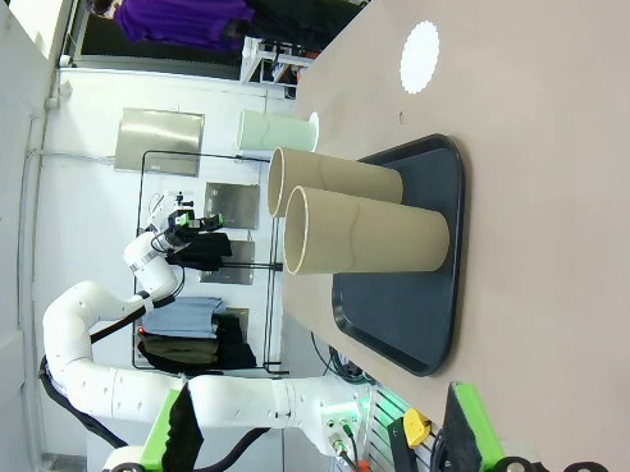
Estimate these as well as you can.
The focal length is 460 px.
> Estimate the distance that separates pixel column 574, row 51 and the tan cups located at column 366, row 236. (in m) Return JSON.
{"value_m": 0.25}
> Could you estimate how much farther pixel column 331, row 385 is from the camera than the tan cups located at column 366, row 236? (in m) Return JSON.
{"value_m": 0.54}
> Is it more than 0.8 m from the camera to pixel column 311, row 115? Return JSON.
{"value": true}
